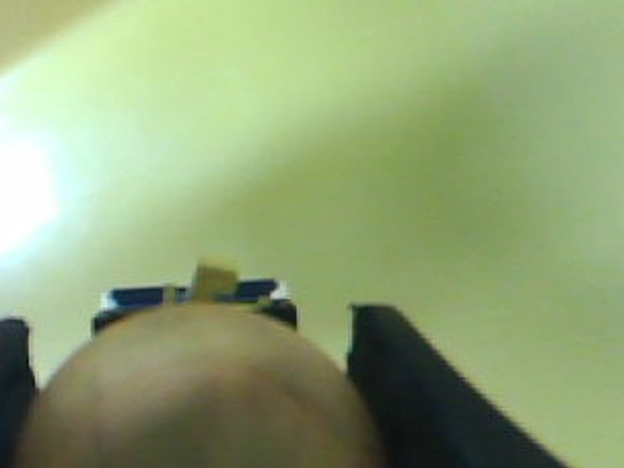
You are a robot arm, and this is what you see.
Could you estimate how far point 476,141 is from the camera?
About 8.8 inches.
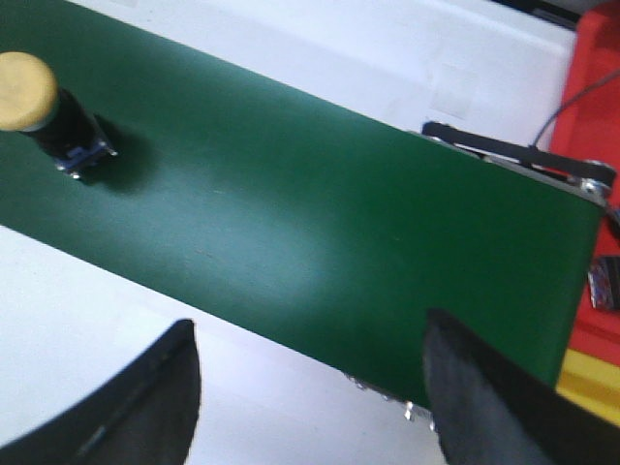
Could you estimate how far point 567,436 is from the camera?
About 2.6 inches.
